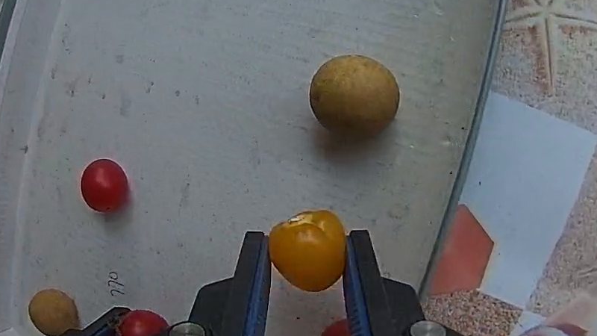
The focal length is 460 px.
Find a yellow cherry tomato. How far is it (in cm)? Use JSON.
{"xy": [304, 243], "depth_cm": 11.5}
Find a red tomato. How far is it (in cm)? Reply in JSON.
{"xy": [105, 182], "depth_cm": 17.2}
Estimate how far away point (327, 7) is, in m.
0.16
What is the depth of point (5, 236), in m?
0.21
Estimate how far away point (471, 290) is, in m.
0.14
